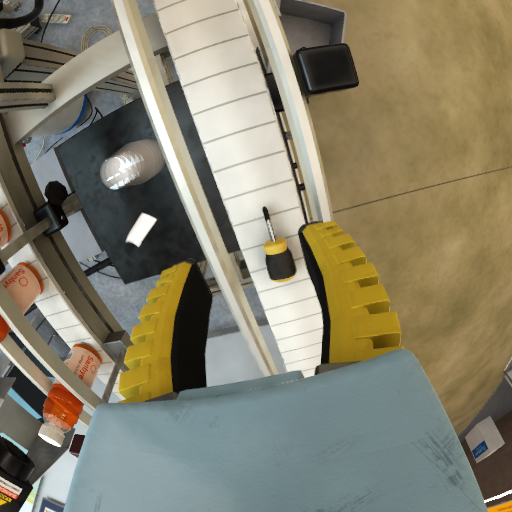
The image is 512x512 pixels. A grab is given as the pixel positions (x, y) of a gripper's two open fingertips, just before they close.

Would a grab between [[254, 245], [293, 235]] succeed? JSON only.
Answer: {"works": true}

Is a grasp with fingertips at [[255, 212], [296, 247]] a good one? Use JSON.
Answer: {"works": false, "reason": "slips"}

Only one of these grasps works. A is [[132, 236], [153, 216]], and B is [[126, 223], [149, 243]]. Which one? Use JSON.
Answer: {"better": "B", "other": "finger_hits_object"}

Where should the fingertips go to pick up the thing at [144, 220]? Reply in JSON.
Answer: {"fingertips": [[130, 215], [154, 237]]}

